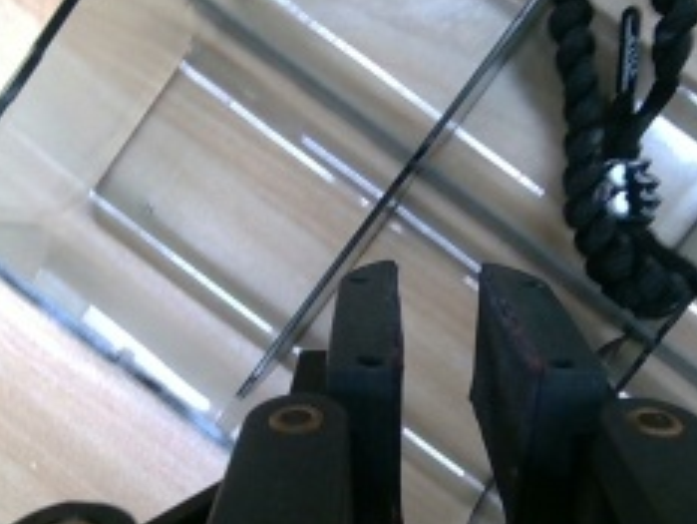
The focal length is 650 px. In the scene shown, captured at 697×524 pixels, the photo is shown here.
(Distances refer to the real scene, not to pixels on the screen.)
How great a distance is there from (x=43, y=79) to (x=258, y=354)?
3.29 inches

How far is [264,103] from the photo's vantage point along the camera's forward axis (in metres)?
0.155

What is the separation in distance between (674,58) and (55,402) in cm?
15.8

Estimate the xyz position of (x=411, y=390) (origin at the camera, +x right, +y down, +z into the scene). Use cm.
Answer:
(1.5, 3.1, 15.3)

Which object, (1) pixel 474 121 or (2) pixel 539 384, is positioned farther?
(1) pixel 474 121

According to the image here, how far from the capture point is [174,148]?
158 millimetres

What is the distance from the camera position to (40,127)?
16.2 cm

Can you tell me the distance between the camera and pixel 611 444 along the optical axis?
6.8 centimetres

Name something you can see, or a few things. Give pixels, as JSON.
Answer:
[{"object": "clear acrylic organiser tray", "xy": [73, 163]}, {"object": "black braided cord bracelet", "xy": [623, 133]}]

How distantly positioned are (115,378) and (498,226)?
0.100 meters

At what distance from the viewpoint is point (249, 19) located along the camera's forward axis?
0.155m

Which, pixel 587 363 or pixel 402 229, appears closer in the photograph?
pixel 587 363

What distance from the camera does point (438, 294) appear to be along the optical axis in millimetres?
152

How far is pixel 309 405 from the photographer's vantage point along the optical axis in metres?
0.076

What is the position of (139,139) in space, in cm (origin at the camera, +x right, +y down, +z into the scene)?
(-4.9, -2.9, 15.9)

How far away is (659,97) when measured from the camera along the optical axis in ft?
0.427
